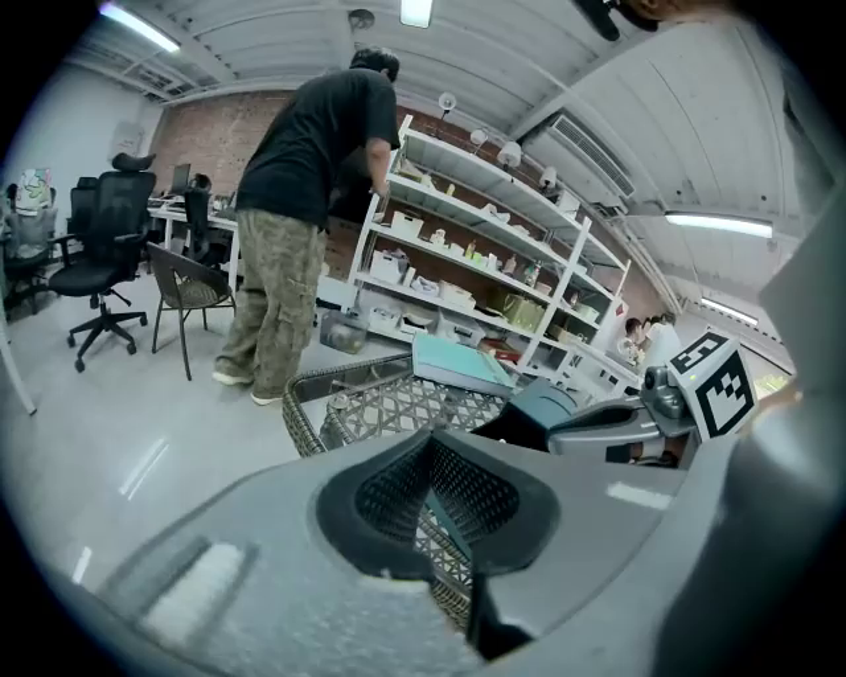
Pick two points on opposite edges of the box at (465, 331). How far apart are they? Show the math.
True span: about 43.4 cm
Edges: (438, 322), (483, 337)
Span in pixels = sqrt((483 - 438)^2 + (337 - 322)^2) = 47 px
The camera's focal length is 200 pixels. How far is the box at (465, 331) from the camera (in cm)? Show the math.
Distance from the camera = focal length * true span / span in pixels = 200 * 43.4 / 47 = 184.7 cm
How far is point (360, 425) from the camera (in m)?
0.268
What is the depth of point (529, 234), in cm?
221.0
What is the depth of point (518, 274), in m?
2.038
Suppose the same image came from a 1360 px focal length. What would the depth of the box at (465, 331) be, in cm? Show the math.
Distance from the camera = focal length * true span / span in pixels = 1360 * 43.4 / 47 = 1255.8 cm
